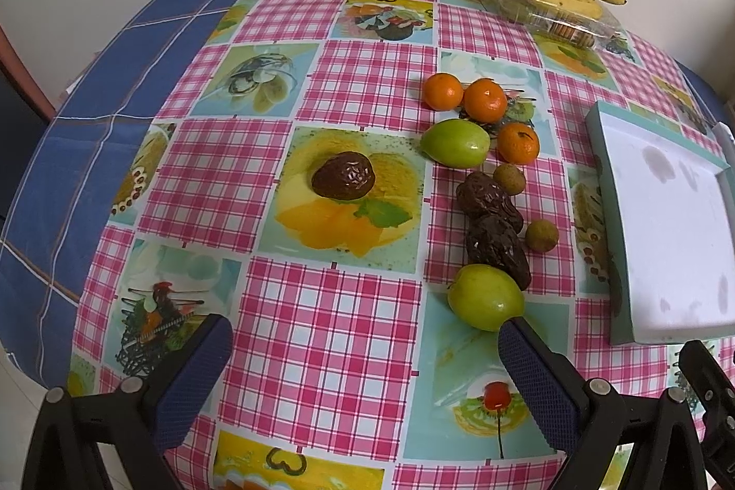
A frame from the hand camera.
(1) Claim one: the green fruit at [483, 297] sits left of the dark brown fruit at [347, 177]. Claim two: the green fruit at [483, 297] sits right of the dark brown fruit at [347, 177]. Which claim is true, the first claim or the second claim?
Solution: The second claim.
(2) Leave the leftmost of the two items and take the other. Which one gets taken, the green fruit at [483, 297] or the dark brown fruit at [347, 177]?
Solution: The green fruit.
